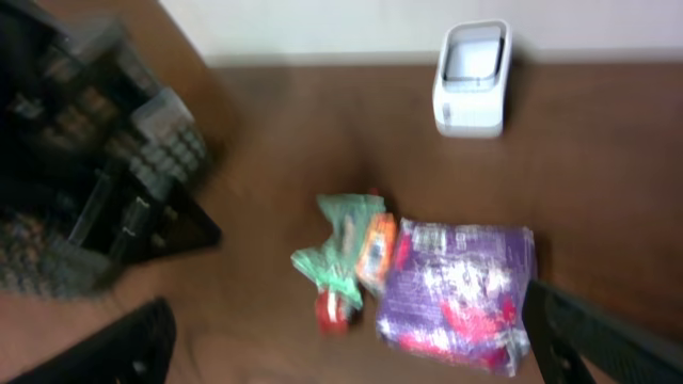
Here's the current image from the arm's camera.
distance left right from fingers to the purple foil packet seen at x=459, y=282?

Approximately 10.4 centimeters to the right.

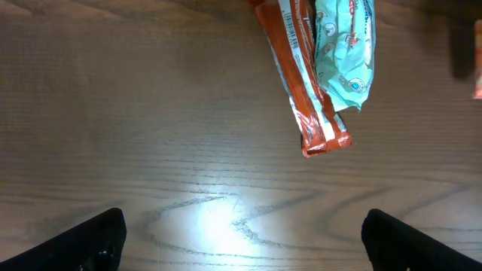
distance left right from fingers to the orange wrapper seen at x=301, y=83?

Approximately 5.6 centimeters to the right.

